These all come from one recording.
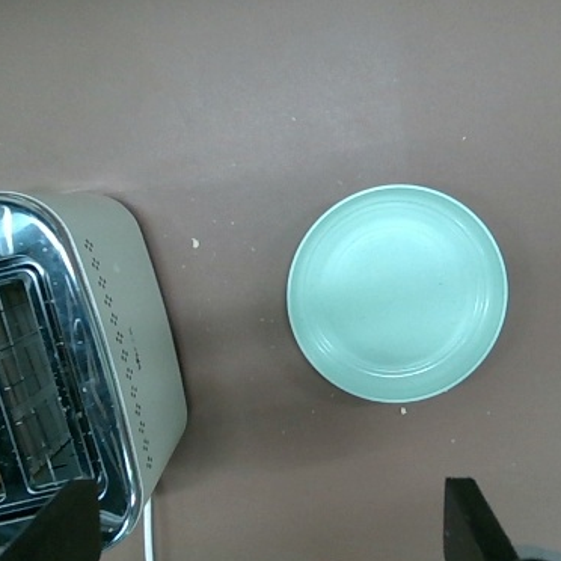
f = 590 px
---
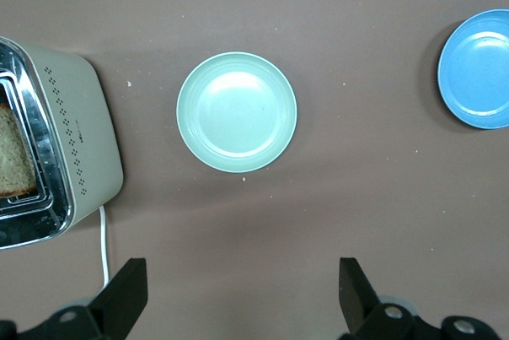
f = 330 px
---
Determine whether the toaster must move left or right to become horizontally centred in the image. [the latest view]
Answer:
Right
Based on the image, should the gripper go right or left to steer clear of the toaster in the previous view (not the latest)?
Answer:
Right
